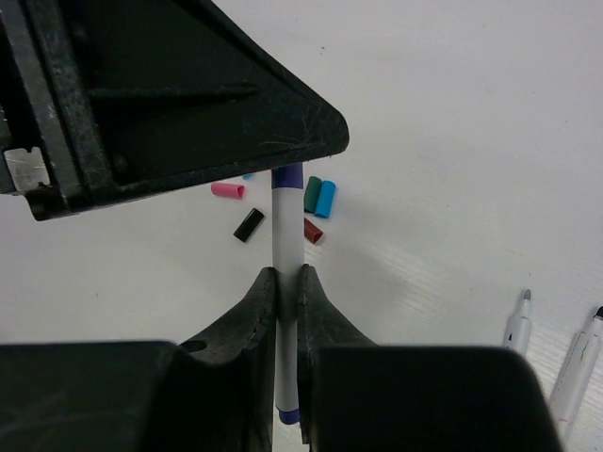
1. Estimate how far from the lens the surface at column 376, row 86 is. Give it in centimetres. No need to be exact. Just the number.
33
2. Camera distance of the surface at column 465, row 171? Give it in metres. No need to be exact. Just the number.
0.28
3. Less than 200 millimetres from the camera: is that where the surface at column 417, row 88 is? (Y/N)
N
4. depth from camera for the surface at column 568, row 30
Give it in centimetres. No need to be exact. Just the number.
29
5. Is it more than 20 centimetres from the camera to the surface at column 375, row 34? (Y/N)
Y
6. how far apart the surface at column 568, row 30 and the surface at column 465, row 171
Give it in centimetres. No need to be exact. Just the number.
14
